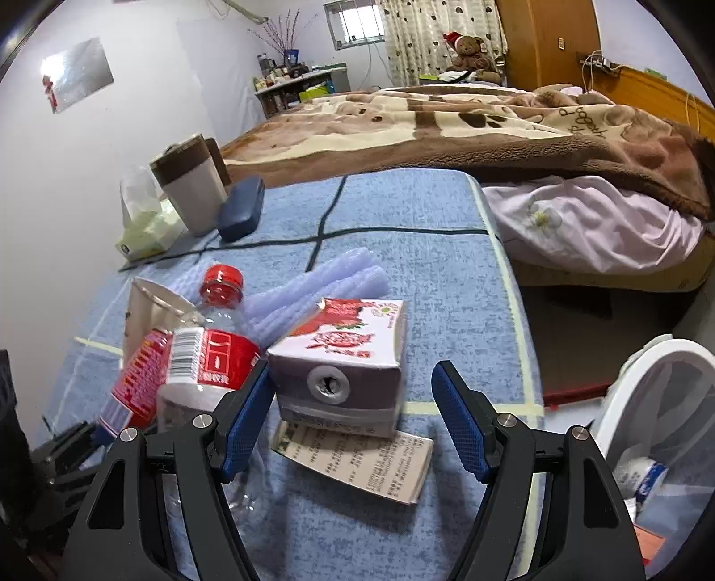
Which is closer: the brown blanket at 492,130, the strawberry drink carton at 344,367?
The strawberry drink carton
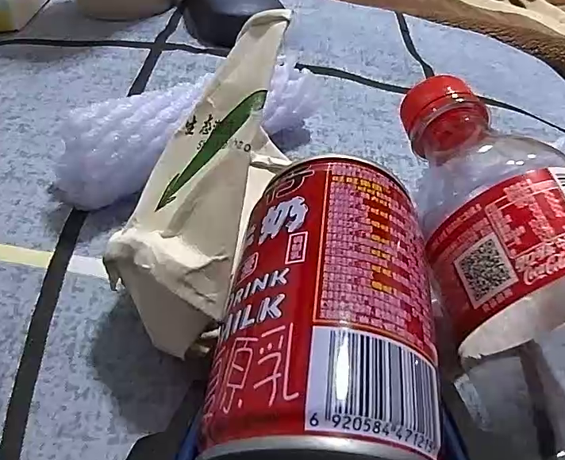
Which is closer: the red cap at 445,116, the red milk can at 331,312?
The red milk can
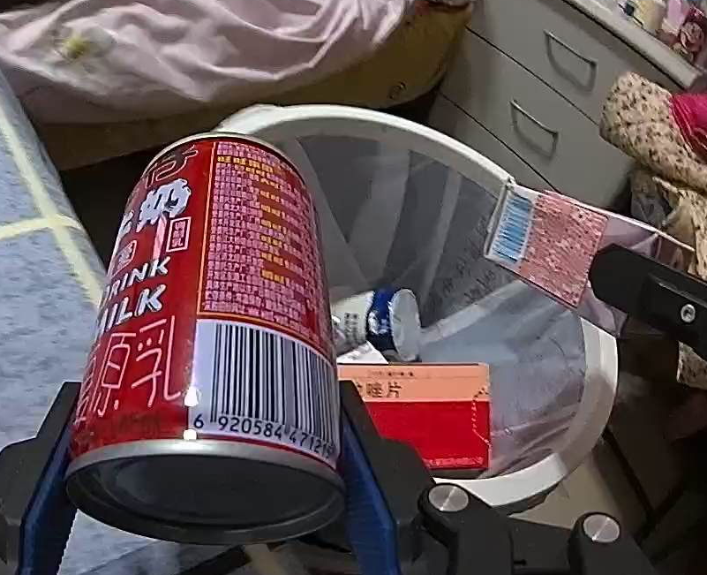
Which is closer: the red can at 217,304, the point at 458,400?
The red can at 217,304
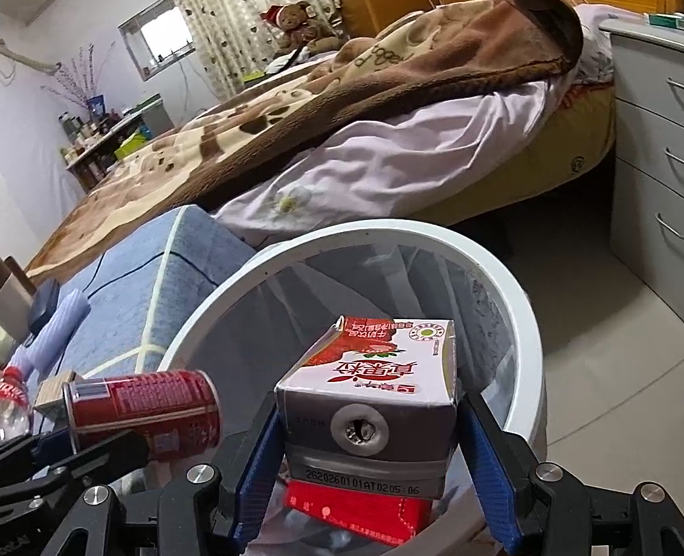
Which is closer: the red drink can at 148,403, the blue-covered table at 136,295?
The red drink can
